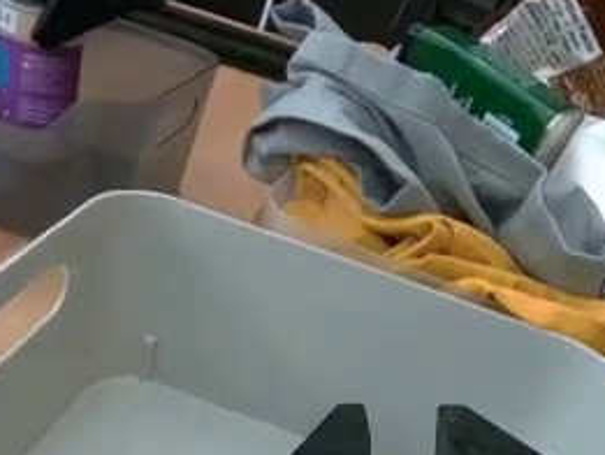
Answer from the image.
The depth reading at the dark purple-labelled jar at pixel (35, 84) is 16.9 inches.
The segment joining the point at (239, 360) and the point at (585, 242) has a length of 5.6 inches.
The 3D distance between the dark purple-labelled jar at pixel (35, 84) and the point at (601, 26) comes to 11.7 inches.
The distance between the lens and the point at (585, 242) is 11.5 inches.
